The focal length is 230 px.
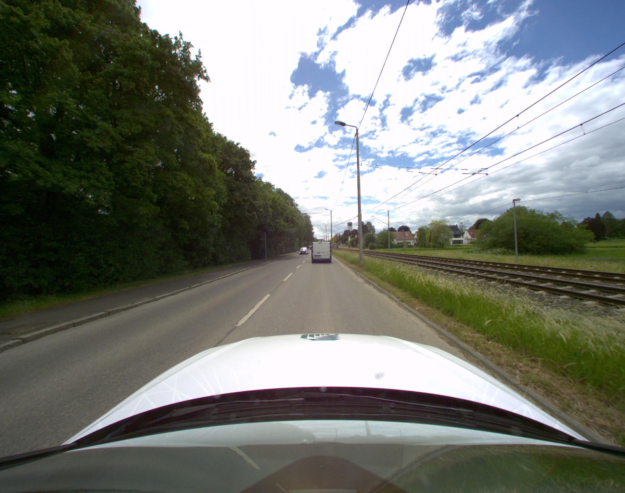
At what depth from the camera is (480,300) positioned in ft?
14.5

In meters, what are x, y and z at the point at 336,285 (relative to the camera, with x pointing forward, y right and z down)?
(9.22, 0.75, 1.56)

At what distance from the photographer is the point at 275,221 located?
30636mm

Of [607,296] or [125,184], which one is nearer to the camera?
[607,296]

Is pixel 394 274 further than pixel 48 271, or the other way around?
pixel 48 271

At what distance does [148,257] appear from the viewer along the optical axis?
42.2 feet

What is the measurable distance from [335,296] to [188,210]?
1174 cm

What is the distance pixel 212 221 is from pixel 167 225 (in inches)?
110

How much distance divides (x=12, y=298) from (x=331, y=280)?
39.4 feet

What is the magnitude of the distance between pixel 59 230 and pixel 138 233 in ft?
8.66

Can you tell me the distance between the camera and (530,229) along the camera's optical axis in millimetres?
38383

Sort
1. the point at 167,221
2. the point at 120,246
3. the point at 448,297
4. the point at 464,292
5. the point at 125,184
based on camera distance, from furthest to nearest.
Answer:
the point at 167,221 > the point at 120,246 > the point at 125,184 > the point at 448,297 > the point at 464,292

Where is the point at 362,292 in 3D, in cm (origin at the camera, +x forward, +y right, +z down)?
(785, 153, 156)

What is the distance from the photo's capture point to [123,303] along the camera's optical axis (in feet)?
22.9

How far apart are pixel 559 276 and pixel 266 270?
14833 millimetres

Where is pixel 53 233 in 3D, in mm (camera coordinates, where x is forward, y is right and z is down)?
(9201, -10344, -462)

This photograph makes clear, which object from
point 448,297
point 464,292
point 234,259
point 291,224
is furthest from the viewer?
point 291,224

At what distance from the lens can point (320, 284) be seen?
369 inches

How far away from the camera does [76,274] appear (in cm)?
1009

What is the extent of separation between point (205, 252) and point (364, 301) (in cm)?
1641

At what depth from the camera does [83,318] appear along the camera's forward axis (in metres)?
5.34

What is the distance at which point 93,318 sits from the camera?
5.49 metres

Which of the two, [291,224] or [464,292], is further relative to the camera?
[291,224]
